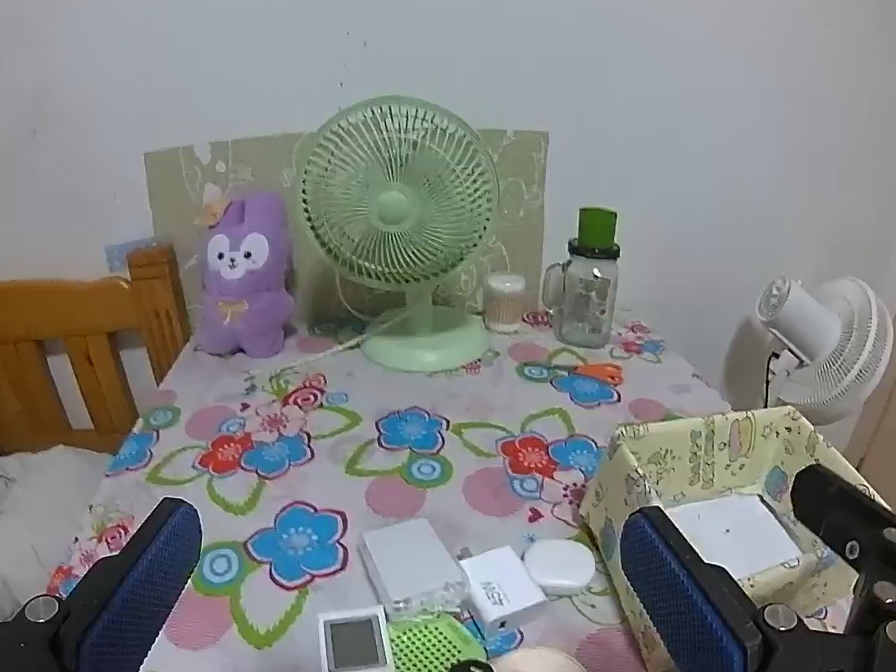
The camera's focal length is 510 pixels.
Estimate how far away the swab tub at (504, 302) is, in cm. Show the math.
Real size ≈ 8.5 cm
Opposite edges: (504, 273), (504, 332)
Size in pixels = 332 - 273 = 59 px
Depth = focal length * real size / size in pixels = 510 * 8.5 / 59 = 73.5 cm
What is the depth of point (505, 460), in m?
0.46
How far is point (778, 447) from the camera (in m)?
0.35
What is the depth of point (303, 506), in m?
0.42
